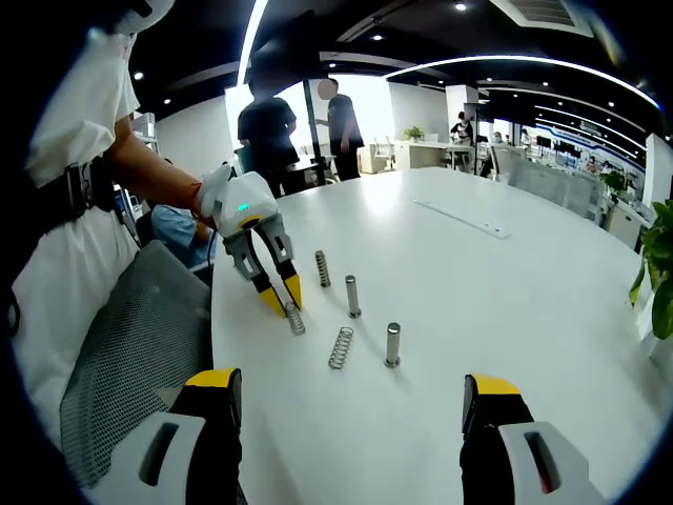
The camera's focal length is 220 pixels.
Prompt: Judging by depth only, is the point at x=332, y=328 nearer to the viewer than the point at x=381, y=233? (yes/no)
Response: Yes

Prompt: How far are the point at x=443, y=242 and the point at x=486, y=149 from each other? Give it in m. Roughly is fine.
Response: 4.7

Prompt: Estimate the camera's range to the point at x=398, y=107. Give it in m. Roughly is fine.
Response: 4.1

Prompt: Note to self: check how much farther the point at x=386, y=116 is from the camera than the point at x=443, y=242. Give it in m. Roughly is fine.
Response: 3.7

